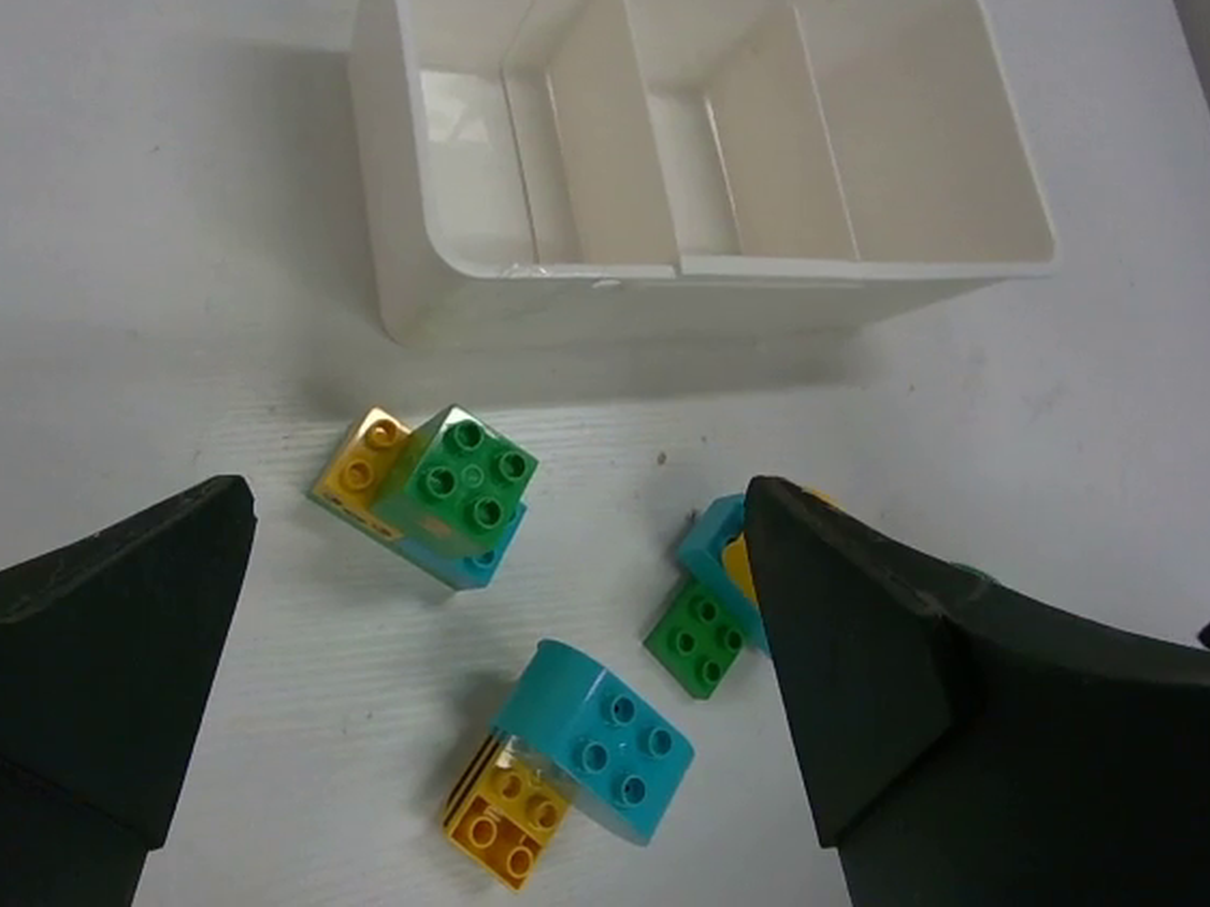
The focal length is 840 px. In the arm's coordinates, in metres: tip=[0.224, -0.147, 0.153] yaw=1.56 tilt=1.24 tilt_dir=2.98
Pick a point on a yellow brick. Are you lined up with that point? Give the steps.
Yellow brick: pixel (349, 486)
Spot straight below the gripper: (338, 582)
Error right in the picture ≈ -0.005 m
Error up in the picture ≈ 0.026 m
Picture right, in the arm's axes = (cos(yaw), sin(yaw)) = (cos(1.56), sin(1.56)) = (0.011, 1.000)
Picture up, in the arm's axes = (-sin(yaw), cos(yaw)) = (-1.000, 0.011)
Move = error right × picture right + error up × picture up = -0.005 × (0.011, 1.000) + 0.026 × (-1.000, 0.011) = (-0.026, -0.005) m
Goal = tip + move = (0.224, -0.147) + (-0.026, -0.005) = (0.198, -0.152) m
Length of the move = √((-0.026)² + (-0.005)²) = 0.026 m
Lined up (within 0.02 m)? 0.026 ≥ 0.02, so no
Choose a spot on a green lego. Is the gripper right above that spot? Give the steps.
Green lego: pixel (697, 639)
Spot straight below the gripper: (338, 582)
Error right in the picture ≈ 0.139 m
Error up in the picture ≈ -0.016 m
Picture right, in the arm's axes = (cos(yaw), sin(yaw)) = (cos(1.56), sin(1.56)) = (0.011, 1.000)
Picture up, in the arm's axes = (-sin(yaw), cos(yaw)) = (-1.000, 0.011)
Move = error right × picture right + error up × picture up = 0.139 × (0.011, 1.000) + (-0.016) × (-1.000, 0.011) = (0.018, 0.139) m
Goal = tip + move = (0.224, -0.147) + (0.018, 0.139) = (0.242, -0.008) m
Length of the move = √(0.018² + 0.139²) = 0.140 m
Lined up (within 0.02 m)? 0.140 ≥ 0.02, so no
